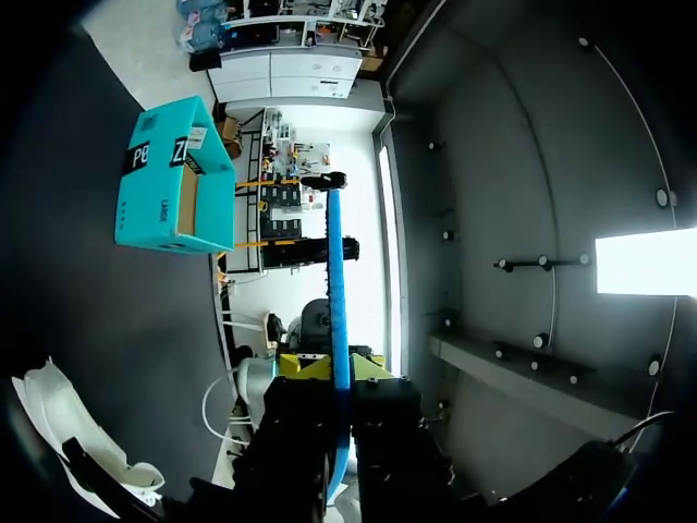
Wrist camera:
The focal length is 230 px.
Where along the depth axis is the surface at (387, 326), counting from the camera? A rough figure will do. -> 11 feet
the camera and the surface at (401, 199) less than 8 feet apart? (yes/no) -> no
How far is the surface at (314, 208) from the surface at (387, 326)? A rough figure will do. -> 7 feet
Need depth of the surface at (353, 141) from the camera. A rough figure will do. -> 11 feet
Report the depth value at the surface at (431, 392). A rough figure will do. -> 11 feet
